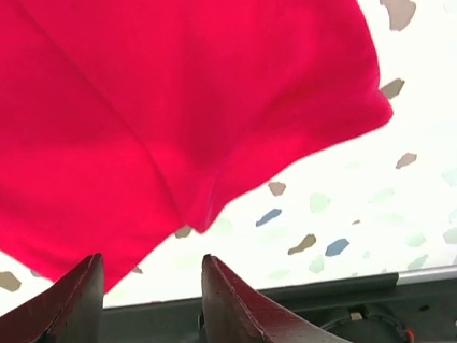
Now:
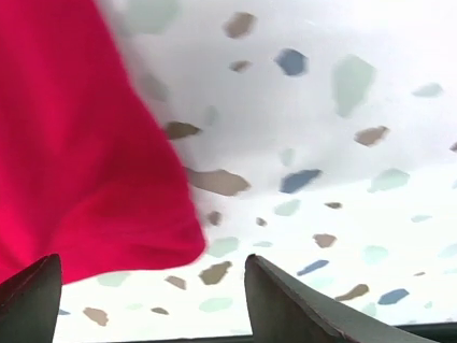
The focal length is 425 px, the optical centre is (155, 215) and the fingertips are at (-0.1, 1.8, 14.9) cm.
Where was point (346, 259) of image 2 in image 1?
[296, 208]
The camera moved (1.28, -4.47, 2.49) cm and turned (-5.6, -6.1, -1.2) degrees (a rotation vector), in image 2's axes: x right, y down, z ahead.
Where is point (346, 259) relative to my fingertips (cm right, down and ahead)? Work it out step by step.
Match in image 1: (296, 208)
Lens distortion: small
Without the rotation = (296, 208) rotated by (5.6, 6.1, 1.2) degrees = (350, 169)
Shift in y = 169 - 259 = -90 px
Pixels from centre = 169 - 215 = -46 px
Depth = (focal length * move down - pixels from centre * move ahead) / shift = (425 * (-4.47) - (-46) * 2.49) / (-90) = (-1899.75 - (-114.54)) / (-90) = -1785.21 / (-90) = 19.8 cm
Right of the camera = (x - centre x) * depth / focal length = (346 - 155) * 19.8 / 425 = 8.9 cm
Down from the camera = (y - centre y) * depth / focal length = (259 - 215) * 19.8 / 425 = 2.0 cm
From the fingertips = (right, down, depth) - fingertips = (8.9, 2.0, 19.8) - (-0.1, 1.8, 14.9) = (9.0, 0.2, 4.9) cm
If I closed now, would that point be between the fingertips? no
